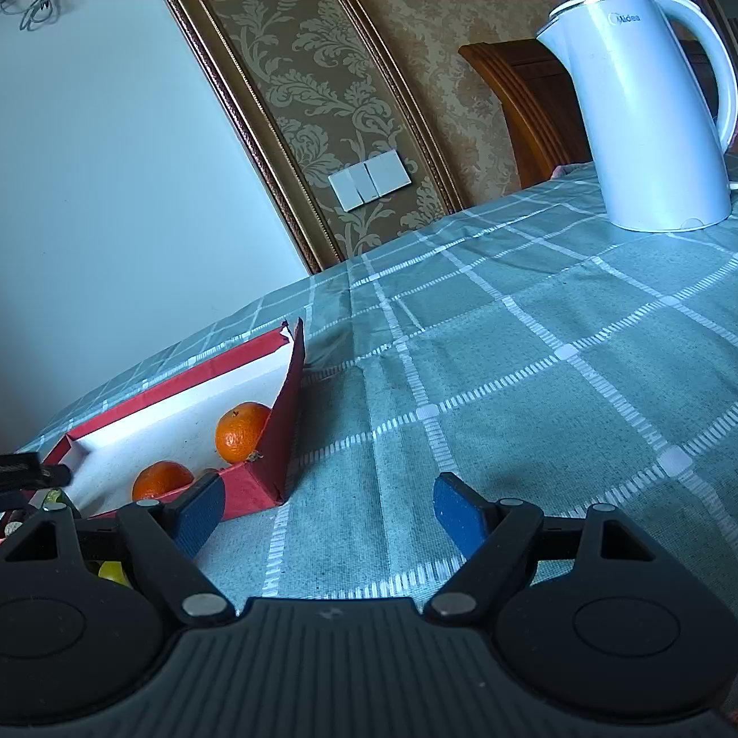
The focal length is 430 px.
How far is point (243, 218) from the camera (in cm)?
88.4
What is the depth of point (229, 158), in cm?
83.0
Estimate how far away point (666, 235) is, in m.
0.27
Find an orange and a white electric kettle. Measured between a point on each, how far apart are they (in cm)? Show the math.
Orange: at (241, 426), depth ≈ 25.2 cm
White electric kettle: at (657, 147), depth ≈ 23.7 cm
Gap across the image ≈ 39.8 cm
Depth gap = 25.2 − 23.7 = 1.5 cm
Distance = √(gap across the image² + depth gap²) = √(39.8² + 1.5²) = 39.8 cm
